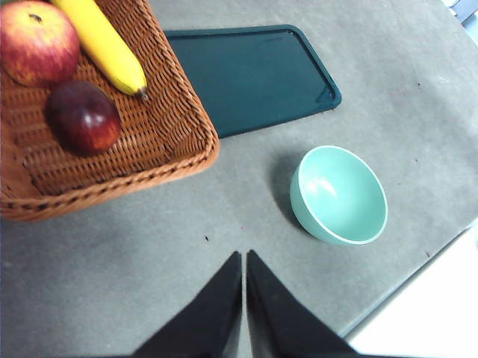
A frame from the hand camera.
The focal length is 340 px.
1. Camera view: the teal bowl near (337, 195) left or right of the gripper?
right
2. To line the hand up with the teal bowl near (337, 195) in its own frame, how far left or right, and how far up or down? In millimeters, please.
right by 122 mm, down by 105 mm
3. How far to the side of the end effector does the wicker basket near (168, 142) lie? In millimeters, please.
left by 83 mm
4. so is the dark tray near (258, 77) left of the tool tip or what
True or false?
false
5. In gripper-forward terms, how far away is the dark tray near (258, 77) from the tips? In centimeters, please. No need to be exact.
around 40 cm
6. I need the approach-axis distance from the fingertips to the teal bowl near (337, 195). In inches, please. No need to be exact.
around 12 in
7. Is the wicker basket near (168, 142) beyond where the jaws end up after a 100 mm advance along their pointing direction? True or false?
true
